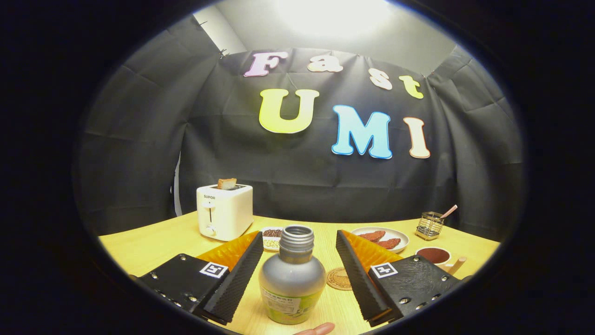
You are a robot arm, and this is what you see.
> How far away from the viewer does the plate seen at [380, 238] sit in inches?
It's roughly 15.2 inches from the lens.
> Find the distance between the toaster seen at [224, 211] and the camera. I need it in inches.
I'd estimate 13.4 inches.
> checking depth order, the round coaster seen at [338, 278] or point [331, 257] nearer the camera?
The round coaster seen at [338, 278], it seems.
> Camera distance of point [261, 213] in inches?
I'd say 26.4 inches.
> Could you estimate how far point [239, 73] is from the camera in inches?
28.1 inches.
